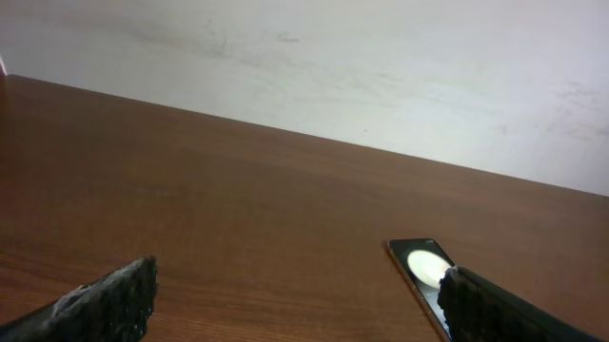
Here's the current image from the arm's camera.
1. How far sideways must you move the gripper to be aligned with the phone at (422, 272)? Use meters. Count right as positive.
0.131
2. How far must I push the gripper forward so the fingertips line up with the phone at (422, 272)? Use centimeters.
19.0
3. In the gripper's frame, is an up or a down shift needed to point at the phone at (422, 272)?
down
